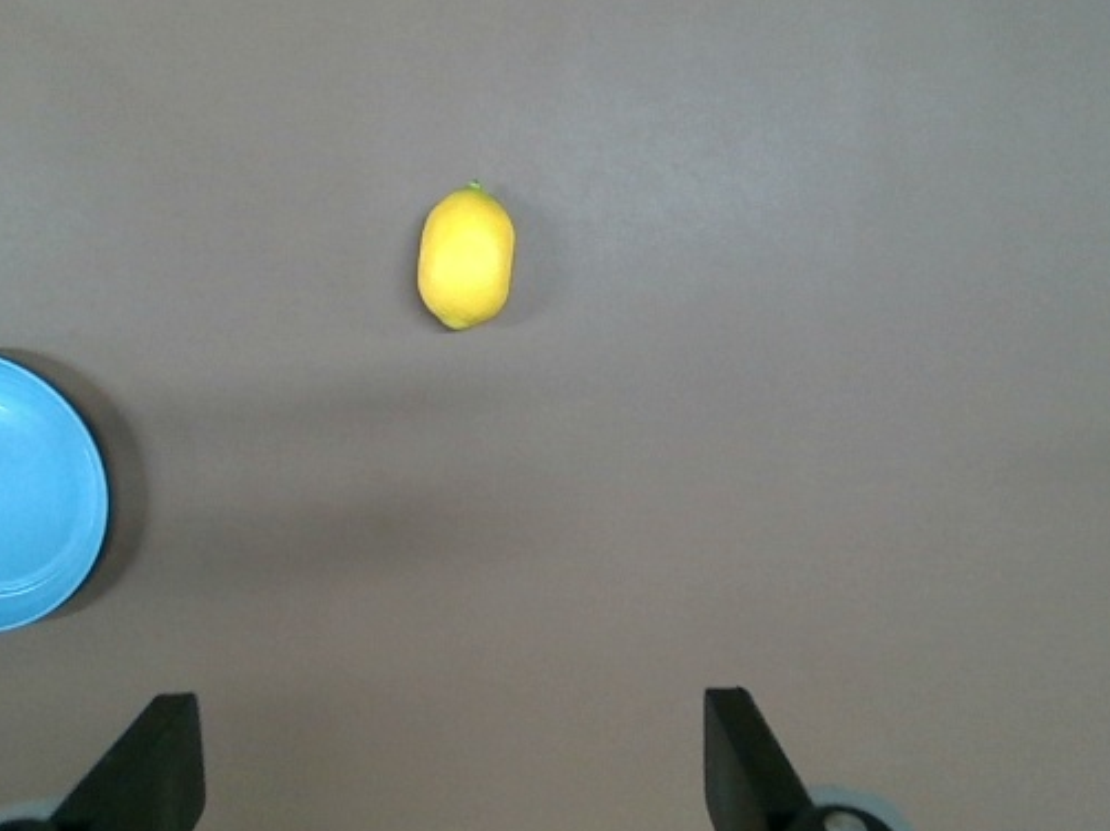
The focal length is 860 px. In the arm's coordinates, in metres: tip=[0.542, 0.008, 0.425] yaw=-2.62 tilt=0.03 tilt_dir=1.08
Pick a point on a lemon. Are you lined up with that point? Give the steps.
Lemon: pixel (469, 237)
Where the gripper would land: (505, 395)
Offset right in the picture ≈ -0.017 m
Offset up in the picture ≈ 0.104 m
Picture right, in the arm's axes = (cos(yaw), sin(yaw)) = (cos(-2.62), sin(-2.62)) = (-0.867, -0.498)
Picture up, in the arm's axes = (-sin(yaw), cos(yaw)) = (0.498, -0.867)
Move = offset right · picture right + offset up · picture up = -0.017 · (-0.867, -0.498) + 0.104 · (0.498, -0.867) = (0.067, -0.082) m
Target = tip + move = (0.542, 0.008) + (0.067, -0.082) = (0.609, -0.074) m
Distance to move = √(0.067² + (-0.082)²) = 0.106 m
Lined up (within 0.02 m)? 0.106 ≥ 0.02, so no
